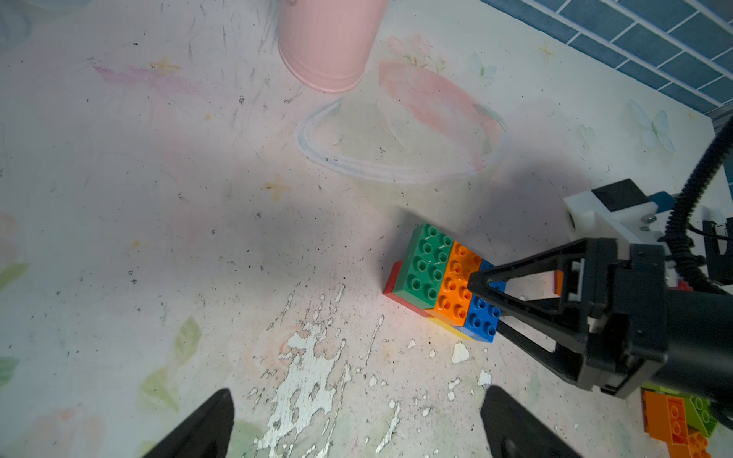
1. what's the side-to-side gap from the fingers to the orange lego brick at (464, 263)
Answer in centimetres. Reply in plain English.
In the left-right direction, the orange lego brick at (464, 263) is displaced from the claw by 8.9 cm right.
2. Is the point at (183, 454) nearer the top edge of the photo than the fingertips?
No.
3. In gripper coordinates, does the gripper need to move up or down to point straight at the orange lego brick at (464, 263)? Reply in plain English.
For pointing at the orange lego brick at (464, 263), the required vertical shift in the end effector's frame is down.
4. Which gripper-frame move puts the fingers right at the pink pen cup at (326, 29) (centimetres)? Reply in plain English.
In the tool frame, the pink pen cup at (326, 29) is offset from the fingertips by 2.6 cm left, 14.1 cm up and 20.2 cm forward.
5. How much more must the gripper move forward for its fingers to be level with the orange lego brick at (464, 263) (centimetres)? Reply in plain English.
Counting only the direction the gripper points, the orange lego brick at (464, 263) is ahead of the jaw tips by 12.4 cm.
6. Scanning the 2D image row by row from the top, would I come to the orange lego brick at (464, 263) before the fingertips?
Yes.
